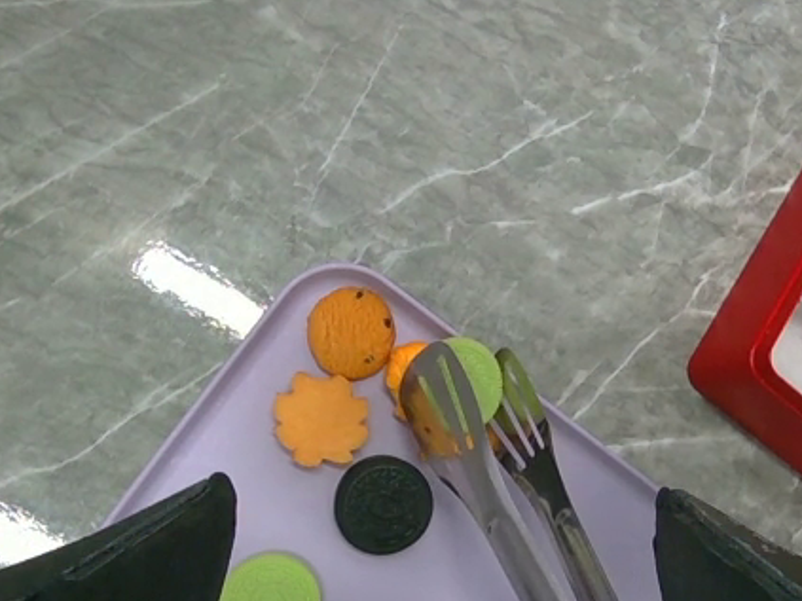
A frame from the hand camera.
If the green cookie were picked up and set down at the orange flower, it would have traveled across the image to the left.
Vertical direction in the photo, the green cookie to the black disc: down.
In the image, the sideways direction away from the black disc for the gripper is right.
